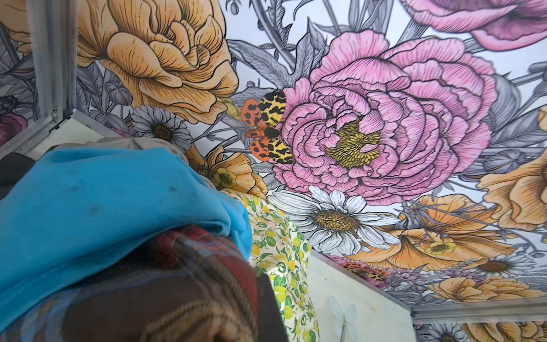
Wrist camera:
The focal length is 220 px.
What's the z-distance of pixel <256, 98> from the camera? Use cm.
~36.8cm
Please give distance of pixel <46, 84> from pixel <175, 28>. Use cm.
~26.5cm
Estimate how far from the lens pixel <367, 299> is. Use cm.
~71.5cm
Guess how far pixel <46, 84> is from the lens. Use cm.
~35.4cm
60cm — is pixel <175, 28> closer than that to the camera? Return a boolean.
true
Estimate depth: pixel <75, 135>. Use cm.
~41.5cm
